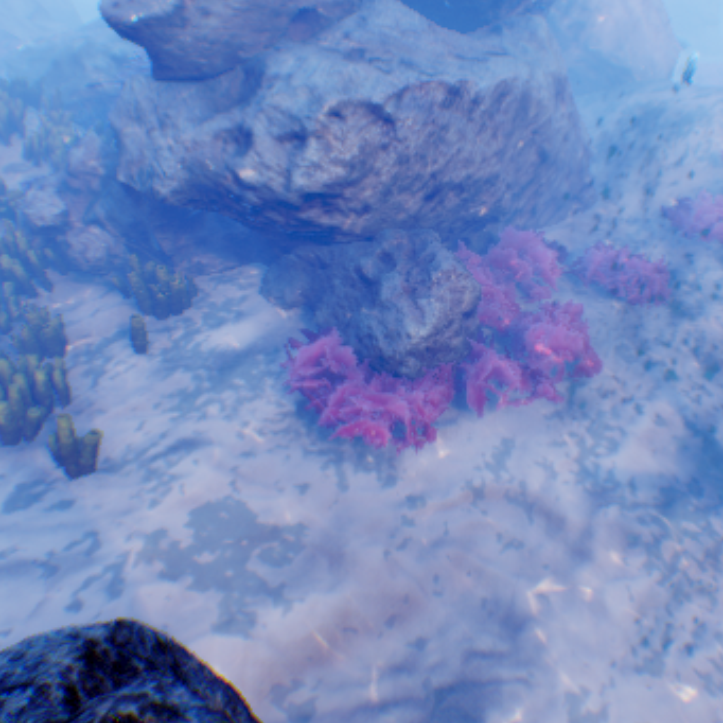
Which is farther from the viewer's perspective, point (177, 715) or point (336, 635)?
point (336, 635)

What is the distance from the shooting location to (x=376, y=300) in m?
8.27

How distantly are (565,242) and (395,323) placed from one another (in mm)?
5663

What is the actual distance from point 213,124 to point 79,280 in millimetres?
3581

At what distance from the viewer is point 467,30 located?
11.8 metres

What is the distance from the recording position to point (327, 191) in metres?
8.12

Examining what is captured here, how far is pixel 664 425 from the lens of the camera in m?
8.32

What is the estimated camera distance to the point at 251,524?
657 centimetres

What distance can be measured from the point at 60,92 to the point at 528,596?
42.3ft

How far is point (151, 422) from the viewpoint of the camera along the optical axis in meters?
7.93

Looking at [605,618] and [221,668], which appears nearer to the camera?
[221,668]

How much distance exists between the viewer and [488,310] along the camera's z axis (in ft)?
30.6

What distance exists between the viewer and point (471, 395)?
27.0 feet

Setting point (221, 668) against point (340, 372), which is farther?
point (340, 372)

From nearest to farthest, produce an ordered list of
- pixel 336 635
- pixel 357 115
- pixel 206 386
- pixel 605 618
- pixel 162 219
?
1. pixel 336 635
2. pixel 605 618
3. pixel 357 115
4. pixel 206 386
5. pixel 162 219

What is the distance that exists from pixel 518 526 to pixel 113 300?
21.4 feet

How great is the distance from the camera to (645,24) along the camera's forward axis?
18801 mm

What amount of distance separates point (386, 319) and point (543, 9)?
377 inches

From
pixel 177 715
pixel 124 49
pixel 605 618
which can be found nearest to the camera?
pixel 177 715

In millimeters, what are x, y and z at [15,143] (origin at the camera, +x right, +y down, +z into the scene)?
(-6343, -4127, 12985)

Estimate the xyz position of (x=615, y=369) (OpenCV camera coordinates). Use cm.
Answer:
(355, 10, 915)

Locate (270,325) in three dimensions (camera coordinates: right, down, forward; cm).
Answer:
(-119, -54, 944)

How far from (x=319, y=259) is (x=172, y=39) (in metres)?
3.30
